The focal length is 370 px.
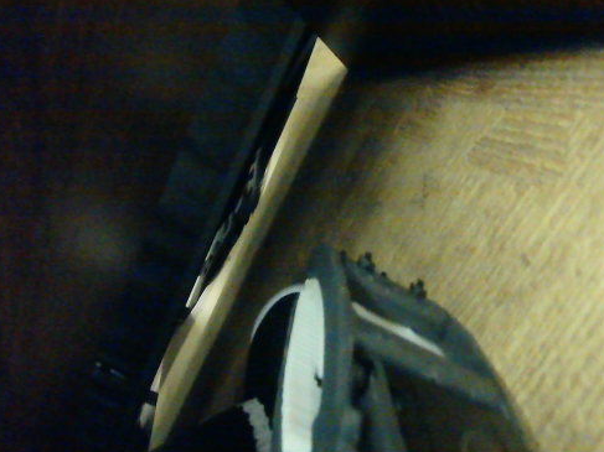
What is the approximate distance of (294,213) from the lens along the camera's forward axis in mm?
251

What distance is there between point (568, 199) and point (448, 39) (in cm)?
9.0

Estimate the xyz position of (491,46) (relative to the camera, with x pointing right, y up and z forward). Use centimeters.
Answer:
(6.5, 6.2, 12.4)

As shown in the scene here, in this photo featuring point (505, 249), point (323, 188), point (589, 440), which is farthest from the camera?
point (323, 188)

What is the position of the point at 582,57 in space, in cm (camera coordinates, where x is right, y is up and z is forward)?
(7.0, 4.2, 9.1)

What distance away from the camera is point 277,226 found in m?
0.277

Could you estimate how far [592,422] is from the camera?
0.207ft

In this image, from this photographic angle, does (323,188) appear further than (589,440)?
Yes

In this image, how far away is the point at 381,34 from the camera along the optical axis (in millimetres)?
178

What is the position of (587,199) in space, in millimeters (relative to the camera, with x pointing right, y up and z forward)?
(58, 5, 77)

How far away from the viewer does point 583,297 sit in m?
0.071

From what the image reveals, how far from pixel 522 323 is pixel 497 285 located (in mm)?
11

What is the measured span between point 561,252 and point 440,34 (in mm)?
102

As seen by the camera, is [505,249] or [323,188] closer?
[505,249]

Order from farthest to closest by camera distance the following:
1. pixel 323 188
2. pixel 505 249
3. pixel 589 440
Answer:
pixel 323 188 > pixel 505 249 > pixel 589 440

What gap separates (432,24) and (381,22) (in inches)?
1.37

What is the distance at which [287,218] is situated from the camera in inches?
10.35

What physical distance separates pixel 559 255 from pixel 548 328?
0.049ft

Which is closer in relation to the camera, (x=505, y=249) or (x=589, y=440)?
(x=589, y=440)

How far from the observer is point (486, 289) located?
9.1 cm

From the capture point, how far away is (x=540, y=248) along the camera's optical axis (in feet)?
0.269

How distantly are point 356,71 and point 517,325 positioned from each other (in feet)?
0.727

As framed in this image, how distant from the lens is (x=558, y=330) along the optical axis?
0.239 ft
